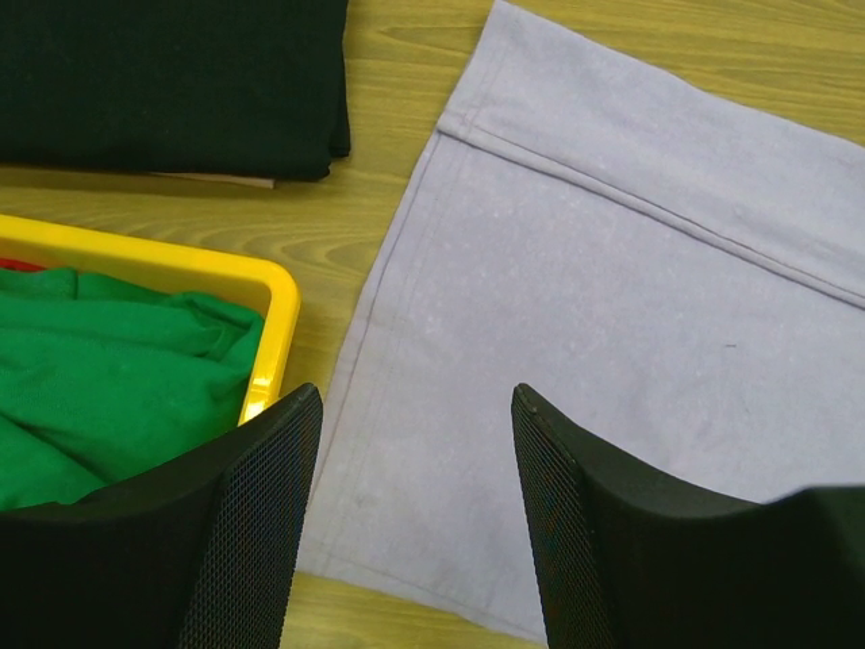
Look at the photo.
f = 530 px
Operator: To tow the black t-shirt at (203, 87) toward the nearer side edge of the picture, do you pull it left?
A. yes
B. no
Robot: A
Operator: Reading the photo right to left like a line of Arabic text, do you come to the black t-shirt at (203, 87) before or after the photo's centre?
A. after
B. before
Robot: A
